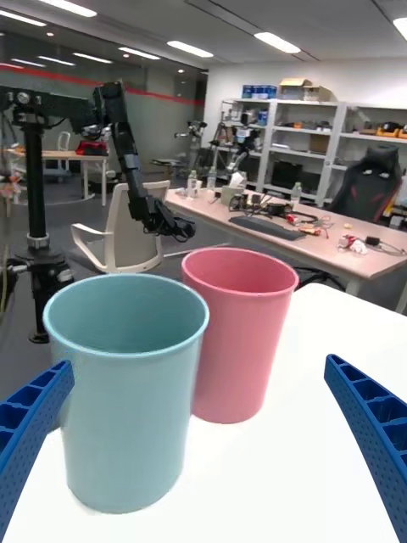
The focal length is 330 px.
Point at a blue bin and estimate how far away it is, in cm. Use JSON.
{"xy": [127, 387], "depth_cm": 28.6}
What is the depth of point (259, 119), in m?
7.343
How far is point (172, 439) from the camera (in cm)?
35.0
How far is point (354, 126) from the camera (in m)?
6.357
